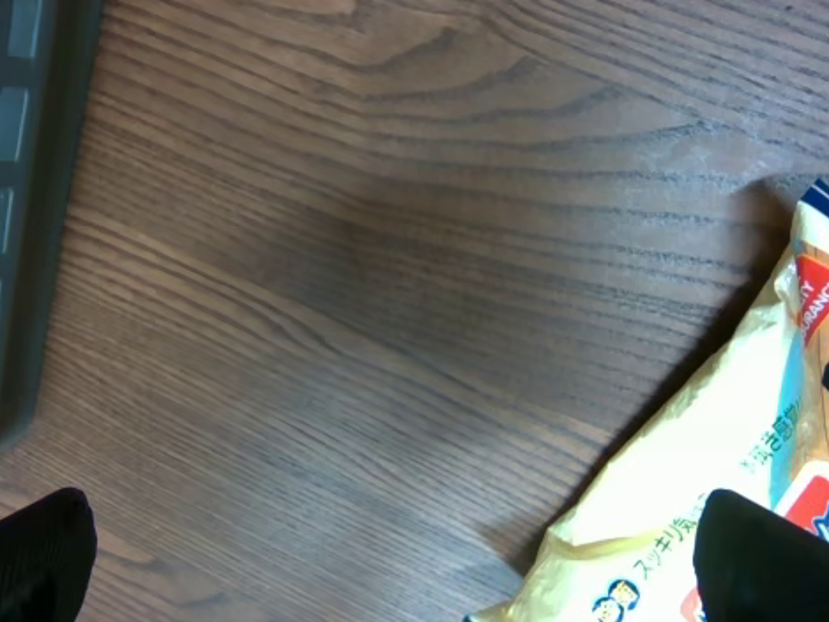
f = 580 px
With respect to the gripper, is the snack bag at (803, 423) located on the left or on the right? right
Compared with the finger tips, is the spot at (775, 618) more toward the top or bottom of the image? bottom
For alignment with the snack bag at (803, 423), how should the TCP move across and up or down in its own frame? 135 millimeters right, 37 millimeters down
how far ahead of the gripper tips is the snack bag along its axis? ~78 millimeters
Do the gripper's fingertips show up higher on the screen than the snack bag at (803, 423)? no
